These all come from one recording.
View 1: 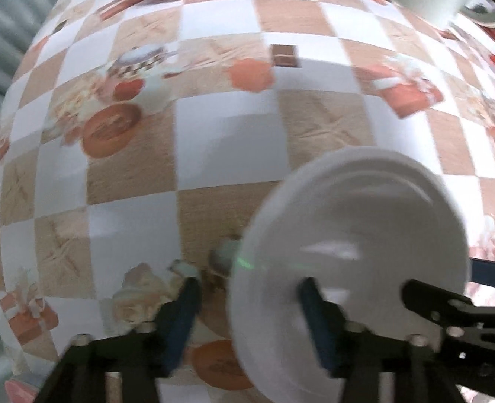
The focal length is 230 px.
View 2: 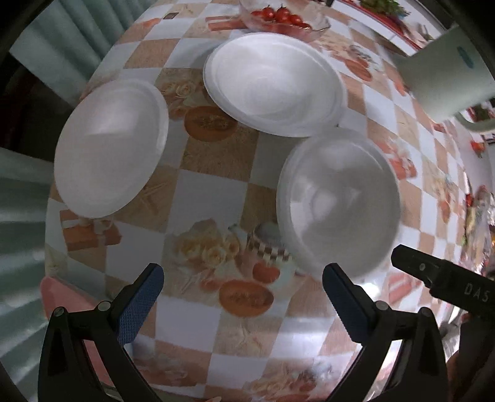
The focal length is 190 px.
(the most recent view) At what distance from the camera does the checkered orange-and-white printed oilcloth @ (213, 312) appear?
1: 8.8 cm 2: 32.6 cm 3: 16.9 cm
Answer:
3: 16.9 cm
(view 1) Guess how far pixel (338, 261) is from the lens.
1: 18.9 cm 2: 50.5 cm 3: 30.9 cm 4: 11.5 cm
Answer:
4: 11.5 cm
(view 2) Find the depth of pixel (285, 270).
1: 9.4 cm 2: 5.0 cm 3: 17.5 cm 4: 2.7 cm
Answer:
3: 17.5 cm
